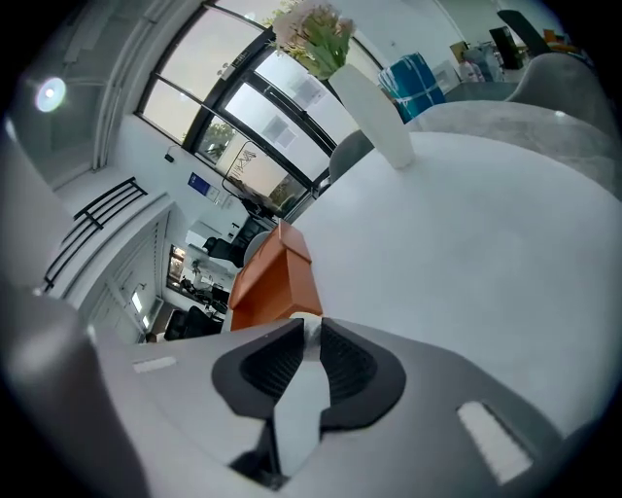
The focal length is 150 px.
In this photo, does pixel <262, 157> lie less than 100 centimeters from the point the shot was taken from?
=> nope
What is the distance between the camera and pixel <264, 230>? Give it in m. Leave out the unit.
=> 2.852
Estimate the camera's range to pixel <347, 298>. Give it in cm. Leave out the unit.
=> 19.1
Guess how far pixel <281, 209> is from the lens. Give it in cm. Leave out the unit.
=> 297.7
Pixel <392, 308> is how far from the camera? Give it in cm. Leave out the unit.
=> 14.0
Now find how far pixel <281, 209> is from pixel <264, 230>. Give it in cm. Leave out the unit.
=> 55.1
